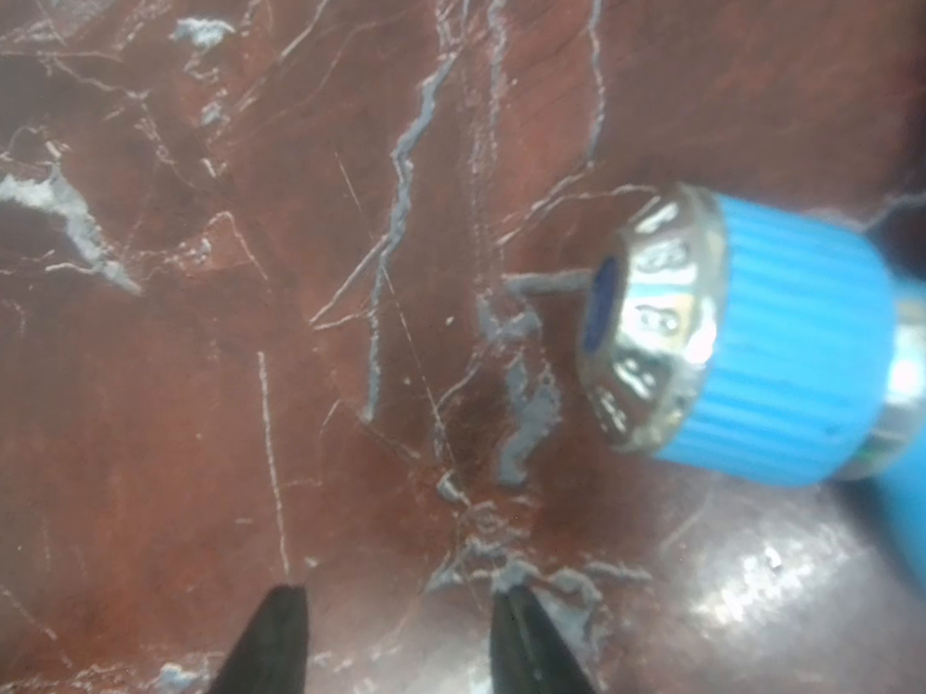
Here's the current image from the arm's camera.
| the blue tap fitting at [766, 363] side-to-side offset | Right by 4.5 centimeters |
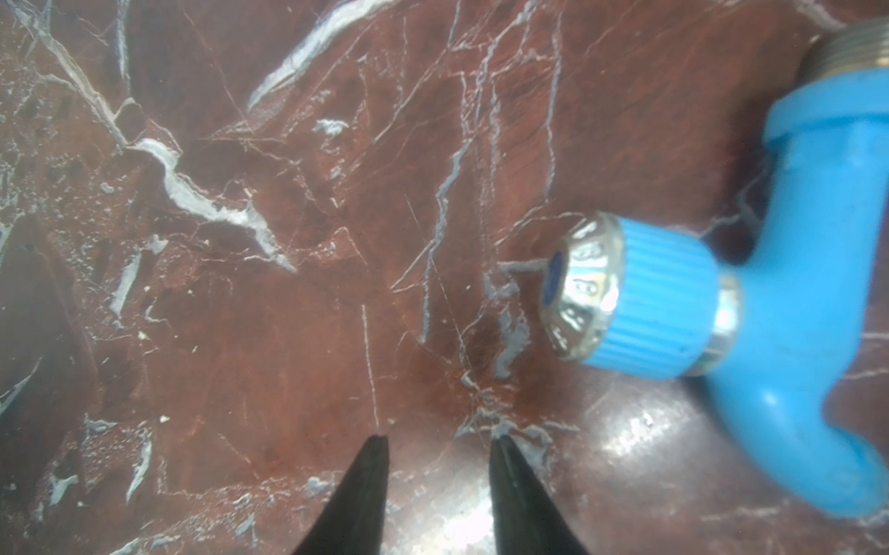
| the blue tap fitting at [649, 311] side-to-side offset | Right by 4.6 centimeters |
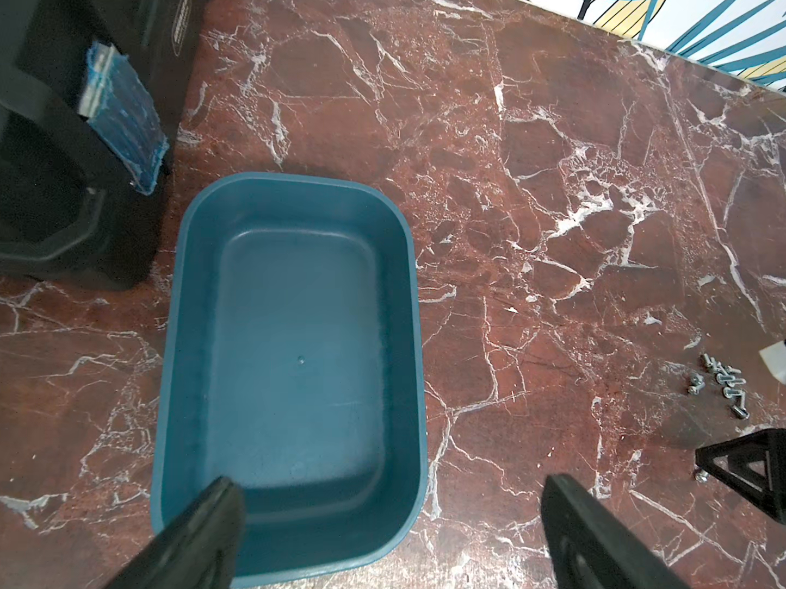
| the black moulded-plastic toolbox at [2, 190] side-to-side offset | Left by 15.7 centimeters |
